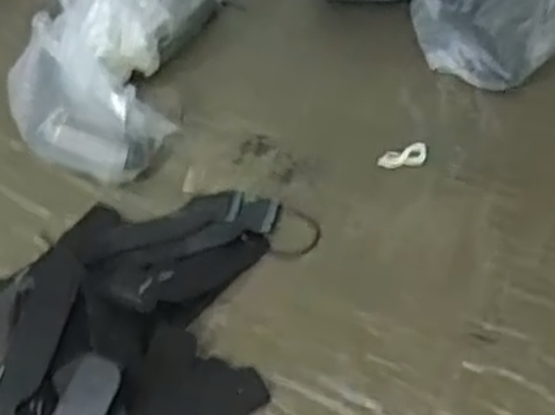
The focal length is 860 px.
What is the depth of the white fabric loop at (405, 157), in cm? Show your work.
Edge pixels: (377, 166), (428, 151)
Real size ≈ 3.8 cm
Size in pixels = √((428 − 377)² + (166 − 151)²) = 53 px
Depth = focal length × real size / size in pixels = 860 × 3.8 / 53 = 61.7 cm
